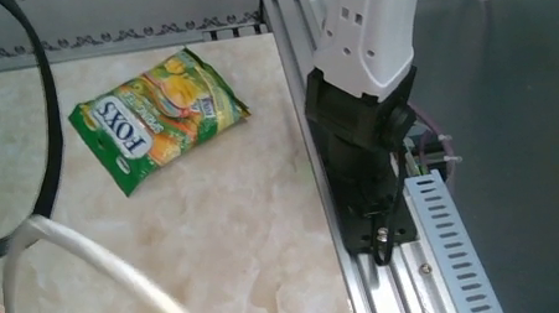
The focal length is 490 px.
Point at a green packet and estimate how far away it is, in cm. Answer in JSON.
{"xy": [172, 108], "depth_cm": 52.7}
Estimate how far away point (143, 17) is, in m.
0.671
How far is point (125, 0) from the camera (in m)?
0.644
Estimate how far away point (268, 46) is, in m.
0.619
